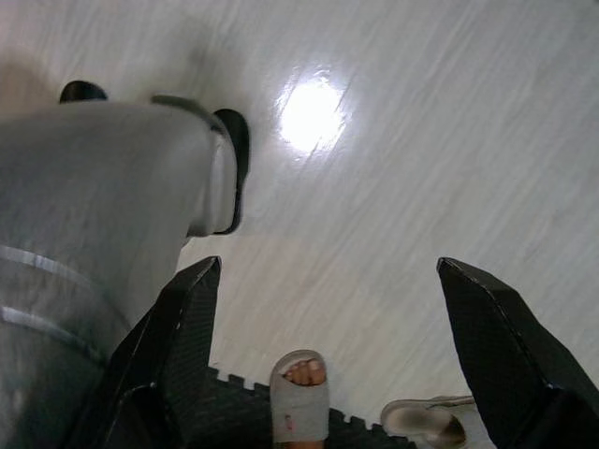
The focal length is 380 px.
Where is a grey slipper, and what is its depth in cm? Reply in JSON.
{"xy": [299, 398], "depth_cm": 66.5}
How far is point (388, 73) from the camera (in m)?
0.529
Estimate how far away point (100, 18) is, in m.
0.497
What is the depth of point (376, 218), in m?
0.591
